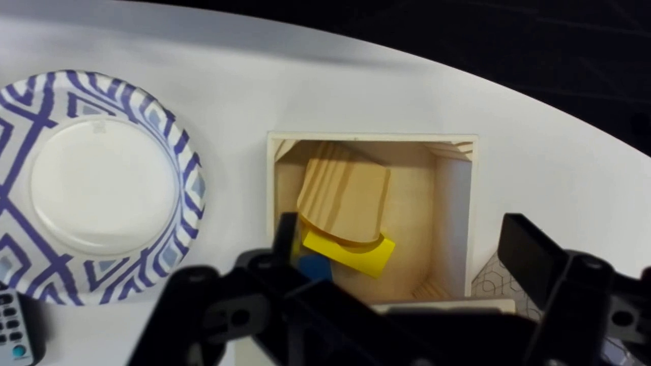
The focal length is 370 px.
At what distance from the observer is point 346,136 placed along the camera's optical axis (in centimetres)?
22.4

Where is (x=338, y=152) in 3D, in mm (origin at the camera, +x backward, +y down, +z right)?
(-272, -23, 8)

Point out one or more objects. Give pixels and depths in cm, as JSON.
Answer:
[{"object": "drawer", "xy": [374, 137], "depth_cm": 22.4}]

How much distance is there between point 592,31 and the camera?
3.086 feet

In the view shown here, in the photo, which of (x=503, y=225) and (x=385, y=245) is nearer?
(x=503, y=225)

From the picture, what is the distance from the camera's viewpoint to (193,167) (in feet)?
0.78

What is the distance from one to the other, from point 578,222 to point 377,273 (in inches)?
7.09

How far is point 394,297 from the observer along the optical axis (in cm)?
29.6

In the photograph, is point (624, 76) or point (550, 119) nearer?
point (550, 119)

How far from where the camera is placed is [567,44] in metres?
0.94

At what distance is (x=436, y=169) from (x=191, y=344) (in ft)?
0.78

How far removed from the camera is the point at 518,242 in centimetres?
14.7

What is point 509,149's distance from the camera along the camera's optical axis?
0.970 ft

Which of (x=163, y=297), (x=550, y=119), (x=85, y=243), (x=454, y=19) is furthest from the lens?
(x=454, y=19)

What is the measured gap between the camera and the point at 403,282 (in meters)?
0.29

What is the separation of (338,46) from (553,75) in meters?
0.89

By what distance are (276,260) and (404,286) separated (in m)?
0.20

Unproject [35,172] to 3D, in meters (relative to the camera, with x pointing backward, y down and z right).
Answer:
(-0.259, -0.009, -0.203)
